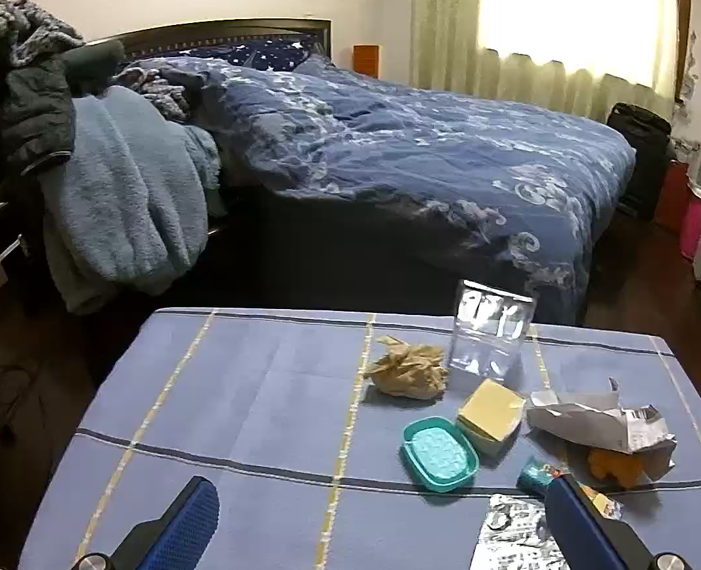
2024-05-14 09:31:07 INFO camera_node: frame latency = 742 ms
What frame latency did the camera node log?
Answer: 742 ms
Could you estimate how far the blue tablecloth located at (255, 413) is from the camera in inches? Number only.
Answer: 11.1
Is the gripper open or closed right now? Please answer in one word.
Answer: Open
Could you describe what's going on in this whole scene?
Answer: A table with a blue, striped covering stands in a bedroom, holding crumpled brown paper, a clear plastic container, a yellow block, a teal dish and some torn packaging. Behind it is a bed with blue patterned bedding, with clothes and a fluffy blanket piled to the left and a bright curtained window at the back right. Two gripper fingers reach in from the bottom edge.
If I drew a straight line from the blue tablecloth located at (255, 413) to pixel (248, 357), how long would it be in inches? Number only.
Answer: 2.6
